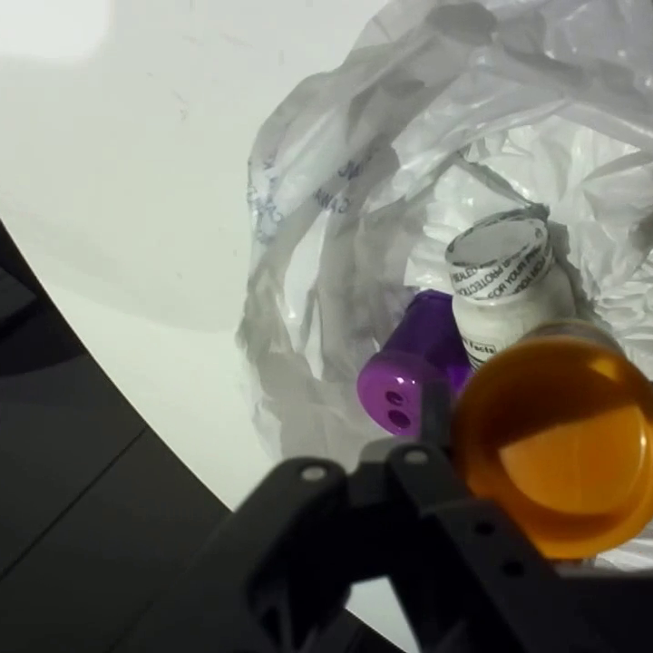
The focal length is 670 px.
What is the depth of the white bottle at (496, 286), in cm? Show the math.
True span ≈ 4.3 cm
Edge pixels: (452, 302), (562, 264)
Span in the image = sqrt((562 - 452)^2 + (302 - 264)^2) = 116 px
Distance from the camera = focal length * true span / span in the image = 670 * 4.3 / 116 = 24.8 cm
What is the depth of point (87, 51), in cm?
31.7
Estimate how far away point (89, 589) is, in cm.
201.0
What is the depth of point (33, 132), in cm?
38.2
